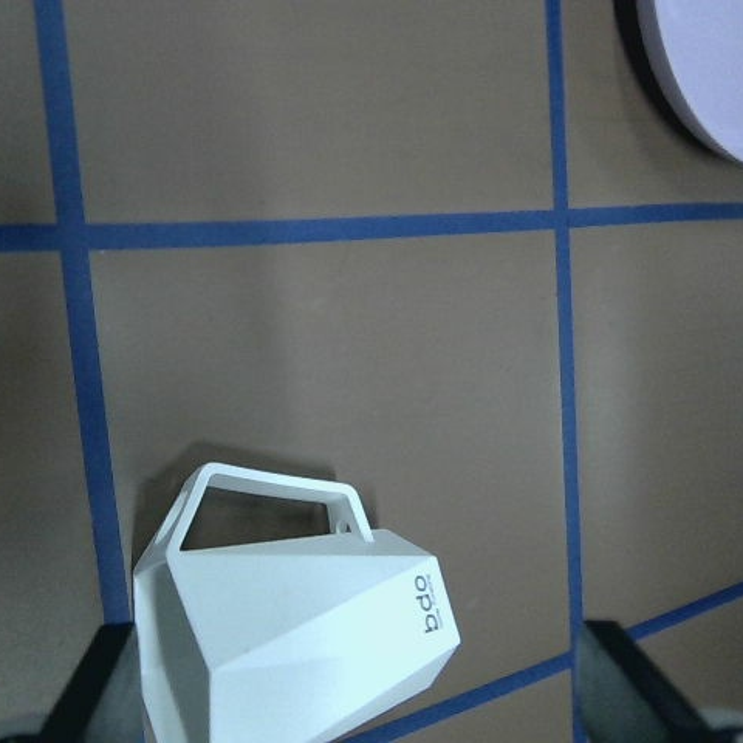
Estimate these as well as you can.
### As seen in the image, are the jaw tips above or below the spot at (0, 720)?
above

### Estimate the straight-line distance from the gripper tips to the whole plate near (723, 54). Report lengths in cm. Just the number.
40.4

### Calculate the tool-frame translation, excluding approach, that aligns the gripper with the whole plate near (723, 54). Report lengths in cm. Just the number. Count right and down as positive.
(22.3, -21.1)

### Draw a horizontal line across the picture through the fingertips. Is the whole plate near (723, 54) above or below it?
above

